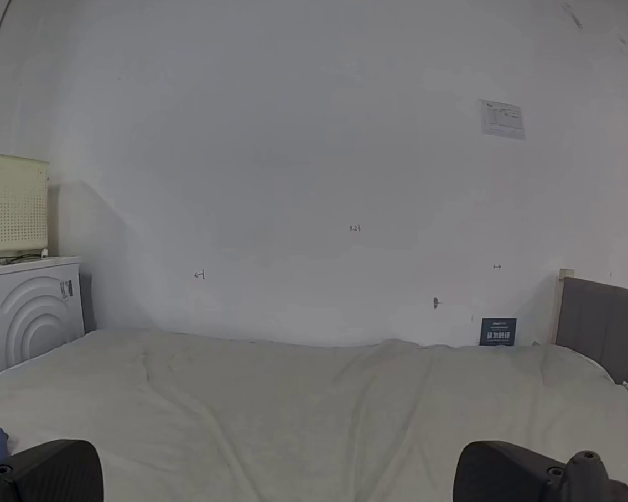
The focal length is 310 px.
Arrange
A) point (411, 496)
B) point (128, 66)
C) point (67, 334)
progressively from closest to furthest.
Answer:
point (411, 496) → point (67, 334) → point (128, 66)

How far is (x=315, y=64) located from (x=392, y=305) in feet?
3.49

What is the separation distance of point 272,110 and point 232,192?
0.39 m

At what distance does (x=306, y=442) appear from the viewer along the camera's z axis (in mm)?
543

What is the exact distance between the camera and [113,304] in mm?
1323

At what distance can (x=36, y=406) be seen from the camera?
48.7 cm

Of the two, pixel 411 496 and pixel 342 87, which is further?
pixel 342 87

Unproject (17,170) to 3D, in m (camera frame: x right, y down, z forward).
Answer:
(-1.327, -0.431, 0.985)

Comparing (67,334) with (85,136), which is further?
(85,136)

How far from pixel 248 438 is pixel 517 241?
1267 mm

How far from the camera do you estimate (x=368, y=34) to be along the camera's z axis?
1.22 metres

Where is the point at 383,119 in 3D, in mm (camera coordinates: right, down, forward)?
(294, -544, 1224)

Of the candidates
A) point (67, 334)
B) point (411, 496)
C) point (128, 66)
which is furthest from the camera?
point (128, 66)

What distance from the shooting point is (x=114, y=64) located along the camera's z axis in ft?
4.29

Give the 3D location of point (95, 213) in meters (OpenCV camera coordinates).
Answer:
(-1.077, -0.221, 1.321)

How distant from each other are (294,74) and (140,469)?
1443 mm

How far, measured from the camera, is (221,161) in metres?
1.27

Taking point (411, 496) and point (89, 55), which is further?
point (89, 55)

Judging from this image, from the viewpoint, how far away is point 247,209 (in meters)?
1.27

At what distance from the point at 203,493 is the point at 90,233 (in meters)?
1.44

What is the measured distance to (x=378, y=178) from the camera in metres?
1.23

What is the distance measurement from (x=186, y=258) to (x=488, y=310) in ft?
4.31

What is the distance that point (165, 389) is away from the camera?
27.31 inches
